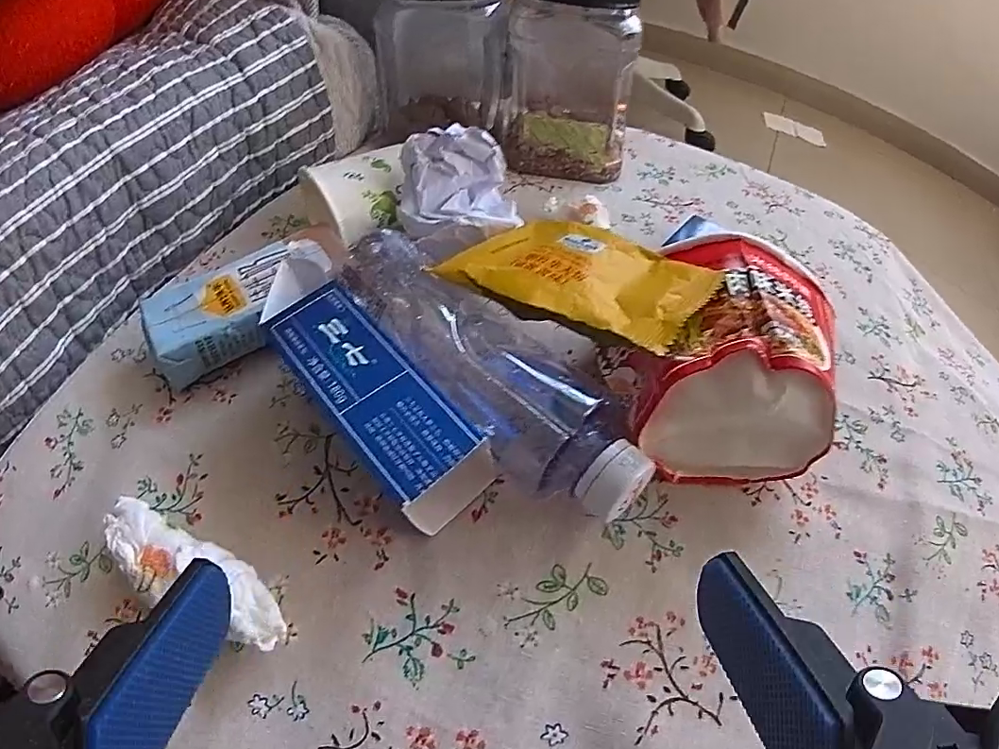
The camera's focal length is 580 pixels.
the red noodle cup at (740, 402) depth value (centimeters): 21.1
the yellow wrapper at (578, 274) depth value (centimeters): 24.0
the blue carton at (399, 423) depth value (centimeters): 20.7
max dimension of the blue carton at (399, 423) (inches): 4.4
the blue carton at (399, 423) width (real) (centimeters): 3.8
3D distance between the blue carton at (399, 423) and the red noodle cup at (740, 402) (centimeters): 13.2
